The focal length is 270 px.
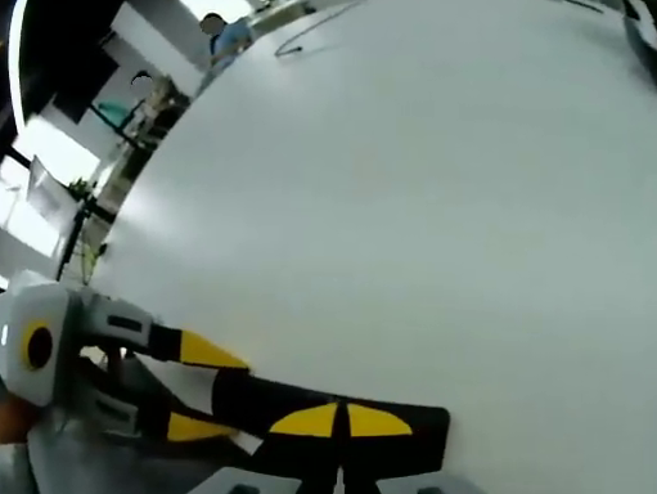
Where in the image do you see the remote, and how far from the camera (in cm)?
(430, 431), 9.1 cm

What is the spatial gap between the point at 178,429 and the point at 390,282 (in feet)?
0.495

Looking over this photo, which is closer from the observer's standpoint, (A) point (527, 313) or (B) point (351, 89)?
(A) point (527, 313)

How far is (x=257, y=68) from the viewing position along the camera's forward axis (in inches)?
21.82

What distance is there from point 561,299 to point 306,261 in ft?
0.541

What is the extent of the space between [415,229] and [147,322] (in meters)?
0.169

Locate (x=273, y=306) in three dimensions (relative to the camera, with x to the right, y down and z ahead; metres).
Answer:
(-0.039, 0.042, 0.187)

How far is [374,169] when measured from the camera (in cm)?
20.3

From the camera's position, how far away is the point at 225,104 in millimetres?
505

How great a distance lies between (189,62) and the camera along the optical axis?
247.1cm

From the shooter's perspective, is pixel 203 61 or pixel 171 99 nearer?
pixel 171 99

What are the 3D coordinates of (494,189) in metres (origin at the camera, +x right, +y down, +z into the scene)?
(0.106, -0.039, 0.149)

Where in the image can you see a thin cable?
[311,27]

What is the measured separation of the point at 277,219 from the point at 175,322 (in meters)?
0.149

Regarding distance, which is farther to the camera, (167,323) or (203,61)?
(203,61)

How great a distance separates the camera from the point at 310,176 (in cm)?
23.5

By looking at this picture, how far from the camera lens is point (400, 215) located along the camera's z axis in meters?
0.173

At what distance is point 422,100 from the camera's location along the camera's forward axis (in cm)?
22.0

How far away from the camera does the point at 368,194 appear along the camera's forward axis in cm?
19.4
